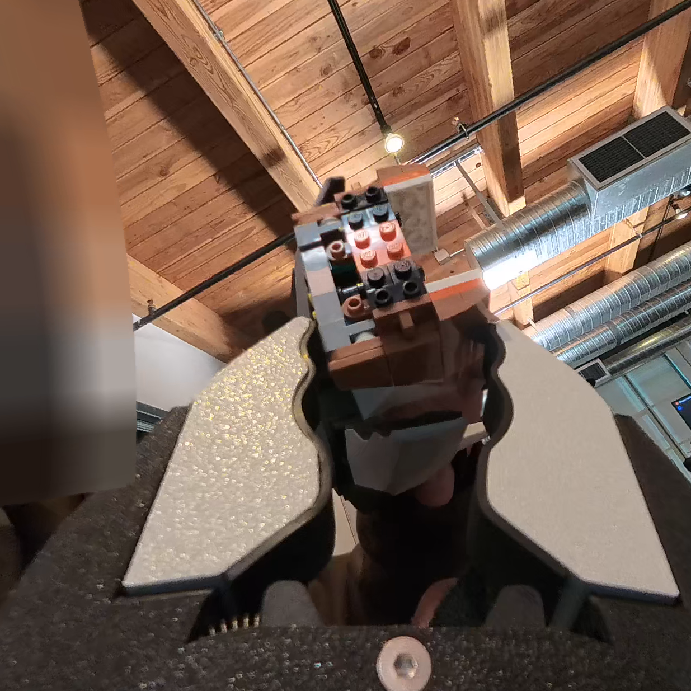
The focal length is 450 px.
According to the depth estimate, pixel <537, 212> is 277.3 cm from the camera.
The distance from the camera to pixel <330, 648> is 5.1 cm.
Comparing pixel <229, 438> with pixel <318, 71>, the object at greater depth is pixel <318, 71>.
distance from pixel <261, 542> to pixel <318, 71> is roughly 280.8 cm
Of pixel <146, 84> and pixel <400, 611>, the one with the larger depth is pixel <146, 84>.
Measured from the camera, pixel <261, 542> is 6.8 cm away.
